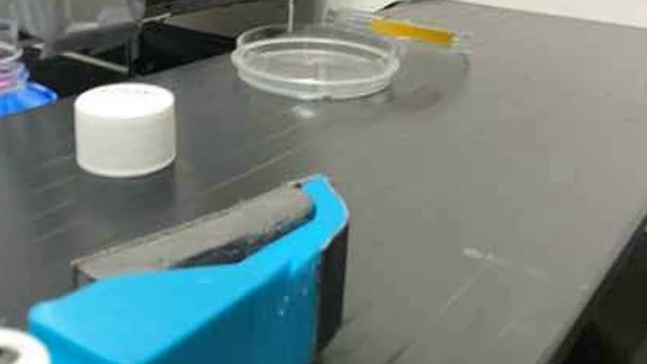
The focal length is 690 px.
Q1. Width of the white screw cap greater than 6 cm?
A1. no

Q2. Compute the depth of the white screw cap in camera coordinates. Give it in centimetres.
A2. Around 26.0 cm.

